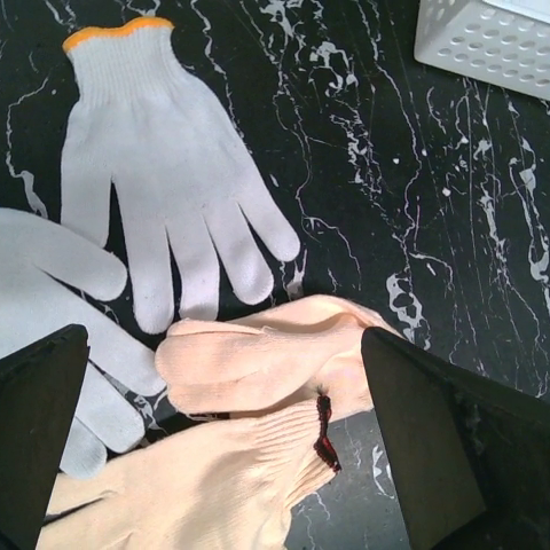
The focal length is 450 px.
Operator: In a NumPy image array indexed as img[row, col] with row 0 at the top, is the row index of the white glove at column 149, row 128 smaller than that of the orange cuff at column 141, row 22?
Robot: no
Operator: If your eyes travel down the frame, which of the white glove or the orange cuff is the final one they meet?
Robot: the white glove
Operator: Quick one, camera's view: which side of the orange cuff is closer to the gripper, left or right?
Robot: right
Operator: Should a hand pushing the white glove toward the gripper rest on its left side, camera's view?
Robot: yes
